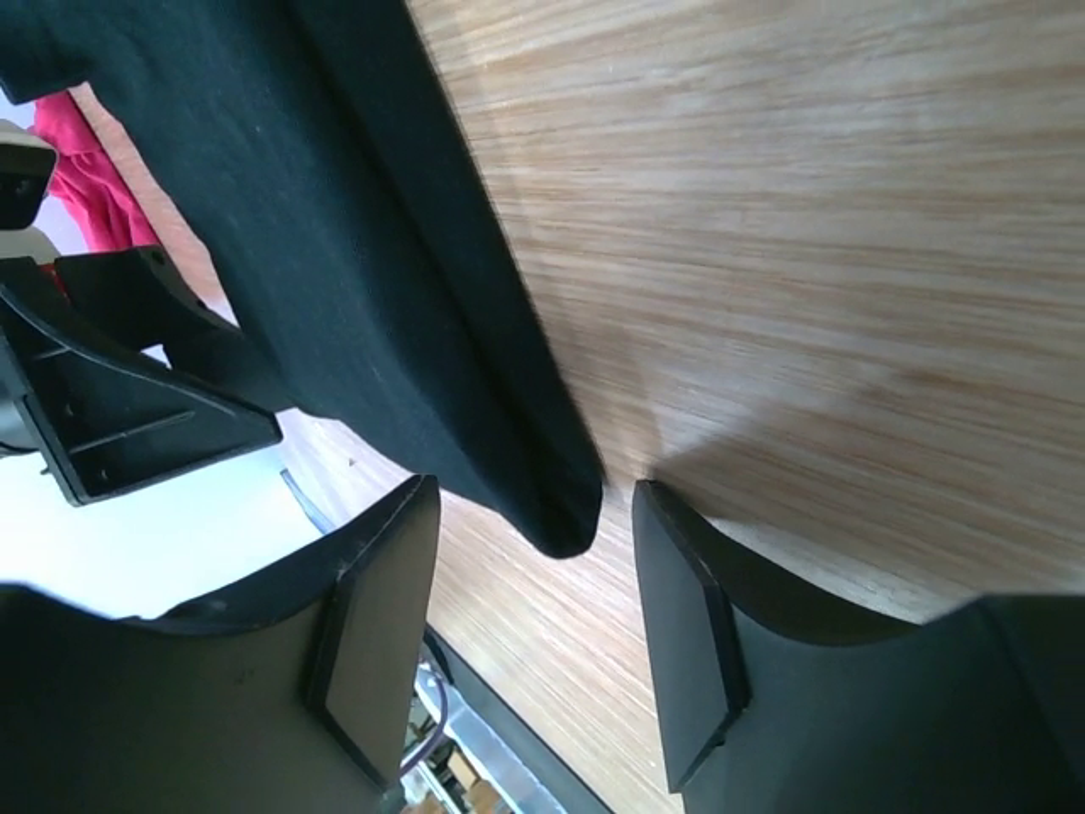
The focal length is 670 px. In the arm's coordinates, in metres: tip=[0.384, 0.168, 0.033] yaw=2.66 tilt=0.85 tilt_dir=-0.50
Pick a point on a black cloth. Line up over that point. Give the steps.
Black cloth: at (295, 128)
Going straight down, the gripper lands at: (598, 439)
Gap right in the picture ~ -0.073 m
Gap up in the picture ~ 0.056 m
Picture right, in the arm's axes = (cos(yaw), sin(yaw)) = (cos(2.66), sin(2.66)) = (-0.886, 0.463)
Picture up, in the arm's axes = (-sin(yaw), cos(yaw)) = (-0.463, -0.886)
Move = gap right * picture right + gap up * picture up = -0.073 * (-0.886, 0.463) + 0.056 * (-0.463, -0.886) = (0.039, -0.083) m
Target = tip + move = (0.384, 0.168) + (0.039, -0.083) = (0.423, 0.085) m
Distance to move = sqrt(0.039**2 + (-0.083)**2) = 0.092 m
Already lined up (within 0.02 m)? 0.092 >= 0.02, so no
